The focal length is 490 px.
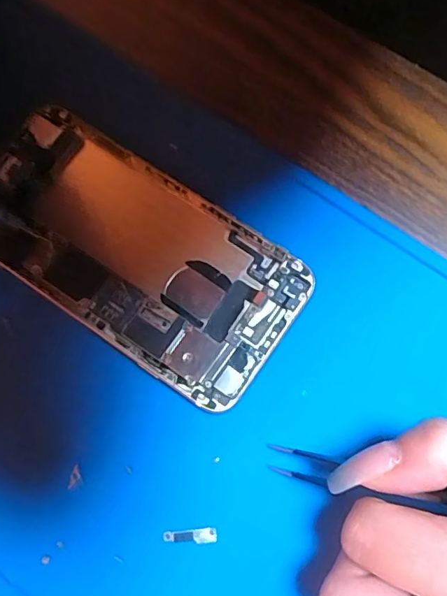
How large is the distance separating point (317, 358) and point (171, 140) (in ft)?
0.353

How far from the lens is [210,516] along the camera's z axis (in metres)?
0.171

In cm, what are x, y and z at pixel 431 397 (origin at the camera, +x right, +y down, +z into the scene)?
(7.7, 3.7, 17.6)

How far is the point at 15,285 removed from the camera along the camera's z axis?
7.86 inches

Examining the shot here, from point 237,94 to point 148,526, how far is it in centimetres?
17.6

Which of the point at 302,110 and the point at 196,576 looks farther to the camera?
the point at 302,110

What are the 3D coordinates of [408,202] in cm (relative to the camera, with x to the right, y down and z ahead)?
(7.5, -3.8, 19.8)

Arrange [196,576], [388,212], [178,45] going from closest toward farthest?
[196,576] → [388,212] → [178,45]

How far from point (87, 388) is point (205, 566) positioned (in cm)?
7.7

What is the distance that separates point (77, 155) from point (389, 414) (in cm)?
16.1

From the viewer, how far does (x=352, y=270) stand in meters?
0.191

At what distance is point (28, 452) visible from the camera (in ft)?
0.603

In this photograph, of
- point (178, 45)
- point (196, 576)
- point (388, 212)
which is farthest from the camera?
point (178, 45)

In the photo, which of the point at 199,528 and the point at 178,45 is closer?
the point at 199,528

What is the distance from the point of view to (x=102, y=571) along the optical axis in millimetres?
169

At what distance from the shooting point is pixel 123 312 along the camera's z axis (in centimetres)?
19.0

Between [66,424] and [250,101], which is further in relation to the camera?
[250,101]

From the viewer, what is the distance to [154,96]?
0.215 meters

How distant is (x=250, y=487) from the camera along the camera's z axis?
17.3 centimetres

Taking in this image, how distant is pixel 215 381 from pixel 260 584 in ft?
0.235

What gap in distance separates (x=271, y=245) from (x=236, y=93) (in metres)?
0.072

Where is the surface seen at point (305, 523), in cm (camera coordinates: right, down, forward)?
(2.9, 7.9, 16.6)

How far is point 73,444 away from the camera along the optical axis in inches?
7.17
